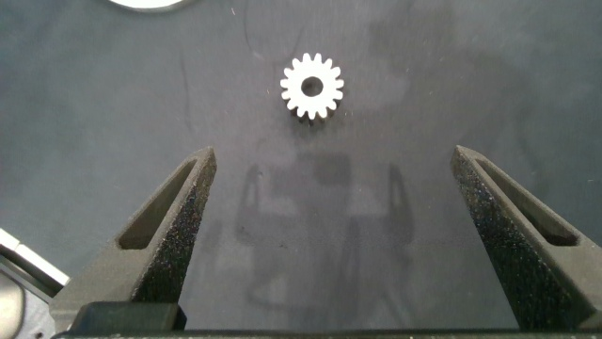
Input: I'm wondering how far the spot at pixel [235, 214] is from the spot at pixel [501, 179].
[1] 18.0 centimetres [2] 5.1 centimetres [3] 11.8 centimetres [4] 7.7 centimetres
Output: 1
Input: Compute the depth difference, the spot at pixel [235, 214] minus the spot at pixel [501, 179].
[1] 7.8 centimetres [2] 13.2 centimetres [3] 2.7 centimetres [4] 4.6 centimetres
Output: 2
Input: does the spot at pixel [560, 72] sit further than 50 centimetres away from the lens
[1] Yes [2] No
Output: 2
Input: does the spot at pixel [182, 104] exceed 50 centimetres in distance from the camera
[1] No [2] Yes
Output: 1
Input: From the camera, how far is the spot at pixel [105, 90]?
[1] 48.4 centimetres [2] 23.5 centimetres [3] 11.4 centimetres
Output: 2
Input: I'd like the distance from the camera to the spot at pixel [251, 99].
[1] 15.0 centimetres [2] 22.9 centimetres [3] 9.8 centimetres
Output: 2
